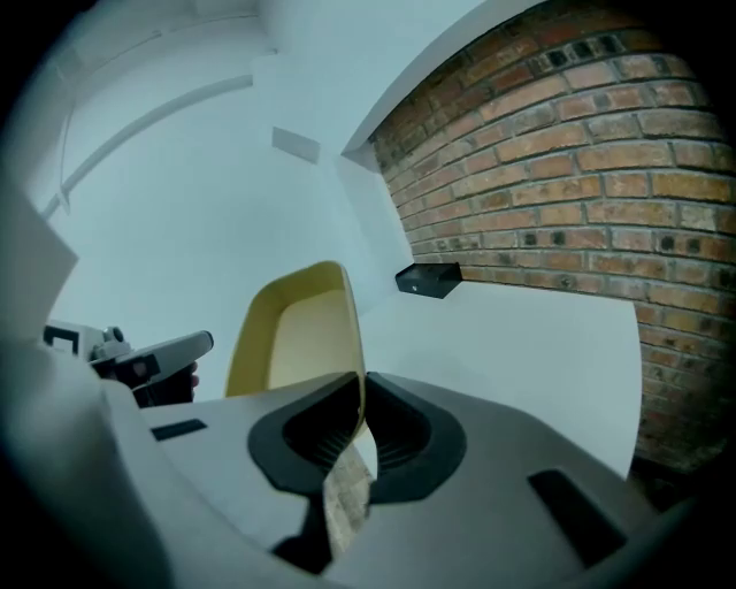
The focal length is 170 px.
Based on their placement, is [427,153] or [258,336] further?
[427,153]

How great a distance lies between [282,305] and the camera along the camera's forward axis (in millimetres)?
199

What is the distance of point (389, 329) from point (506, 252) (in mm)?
440

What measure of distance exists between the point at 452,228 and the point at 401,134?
397 millimetres

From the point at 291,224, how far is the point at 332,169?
0.296 metres

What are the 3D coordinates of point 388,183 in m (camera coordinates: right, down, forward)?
(0.091, -0.480, 0.697)

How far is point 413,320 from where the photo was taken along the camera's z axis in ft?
1.789

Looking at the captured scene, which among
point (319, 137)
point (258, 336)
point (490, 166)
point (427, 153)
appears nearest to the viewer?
point (258, 336)

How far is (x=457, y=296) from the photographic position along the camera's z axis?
0.554 metres

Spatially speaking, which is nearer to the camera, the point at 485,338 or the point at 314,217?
the point at 485,338

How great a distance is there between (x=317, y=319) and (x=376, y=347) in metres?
0.356

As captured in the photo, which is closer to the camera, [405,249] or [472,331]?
[472,331]

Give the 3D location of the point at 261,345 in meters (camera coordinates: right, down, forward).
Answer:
(-0.114, 0.058, 0.165)

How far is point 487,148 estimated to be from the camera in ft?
1.074

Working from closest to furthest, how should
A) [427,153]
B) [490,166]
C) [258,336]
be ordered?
[258,336], [490,166], [427,153]

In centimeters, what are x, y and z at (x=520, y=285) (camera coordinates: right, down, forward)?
(47.2, -1.7, 43.5)

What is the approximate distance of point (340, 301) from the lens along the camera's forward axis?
180 mm

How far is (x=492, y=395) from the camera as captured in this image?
0.770 feet

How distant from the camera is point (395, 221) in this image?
754mm

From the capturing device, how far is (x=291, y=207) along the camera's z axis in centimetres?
69.3

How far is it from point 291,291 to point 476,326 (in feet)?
1.414

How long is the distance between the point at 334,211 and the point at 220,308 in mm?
673

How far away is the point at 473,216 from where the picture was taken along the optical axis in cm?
47.3
